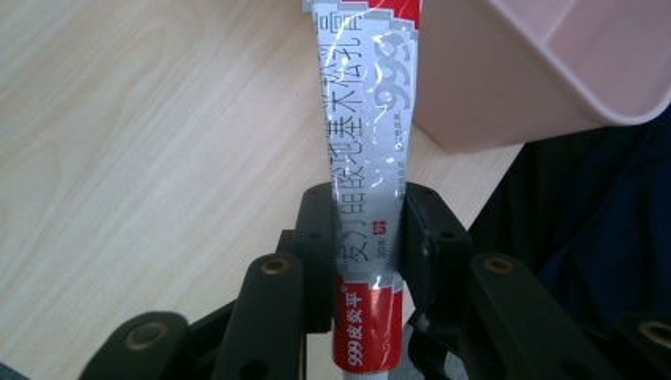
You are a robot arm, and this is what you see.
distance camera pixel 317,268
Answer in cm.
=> 7.7 cm.
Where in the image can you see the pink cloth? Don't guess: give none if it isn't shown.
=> none
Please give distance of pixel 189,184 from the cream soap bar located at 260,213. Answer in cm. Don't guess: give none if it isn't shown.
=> none
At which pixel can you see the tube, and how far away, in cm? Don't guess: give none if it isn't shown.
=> 366,182, 9.3 cm
